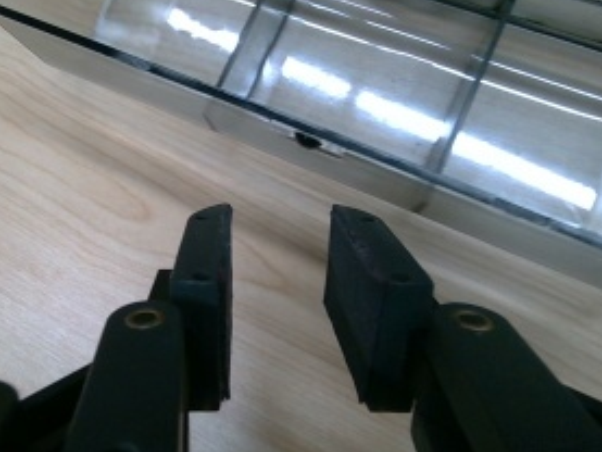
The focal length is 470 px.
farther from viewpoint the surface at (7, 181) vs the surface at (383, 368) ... The surface at (7, 181).
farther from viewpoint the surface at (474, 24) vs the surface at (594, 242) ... The surface at (474, 24).
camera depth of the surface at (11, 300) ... 14.1 centimetres.
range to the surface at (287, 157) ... 13.9 centimetres.
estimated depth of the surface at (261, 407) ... 13.4 centimetres.
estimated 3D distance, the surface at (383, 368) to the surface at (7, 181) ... 13.7 centimetres.
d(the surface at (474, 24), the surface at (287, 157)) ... 6.9 centimetres.
